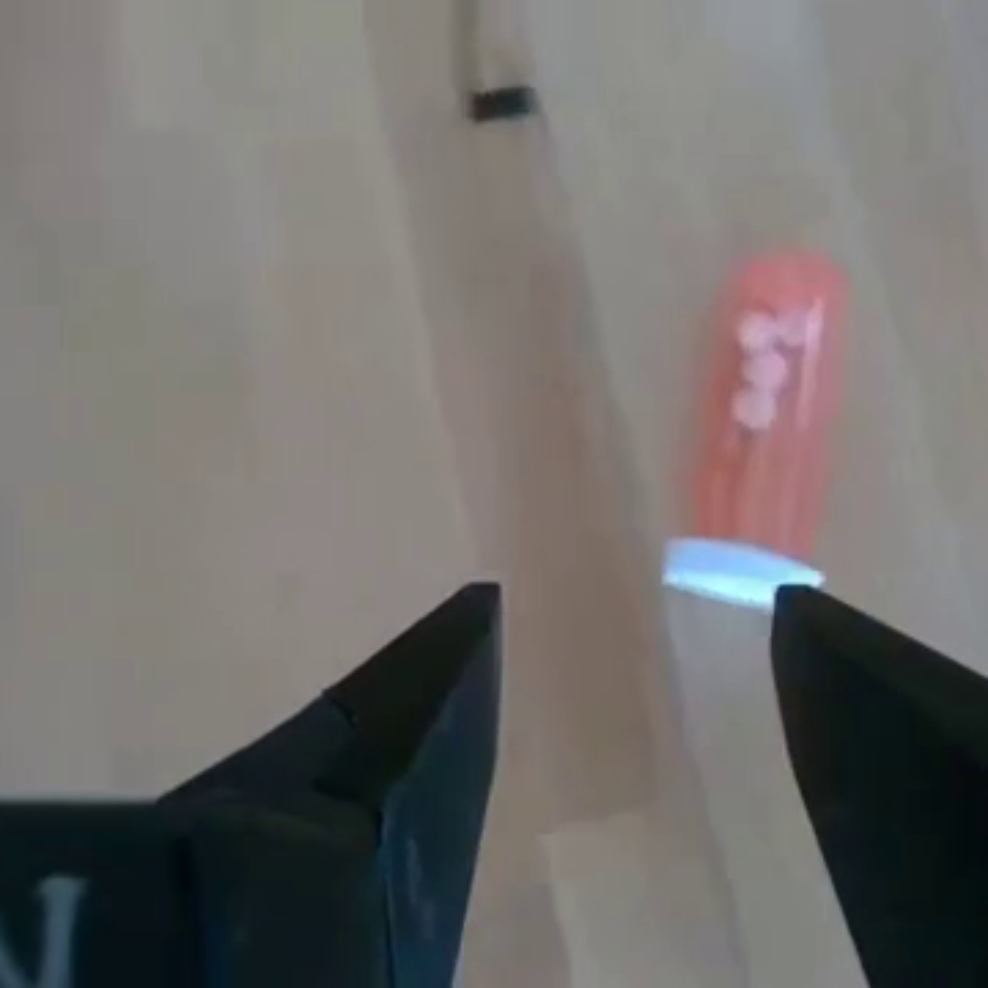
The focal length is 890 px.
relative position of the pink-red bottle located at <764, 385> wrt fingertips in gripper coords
Right: 0.034 m, up: 0.013 m, forward: 0.081 m.
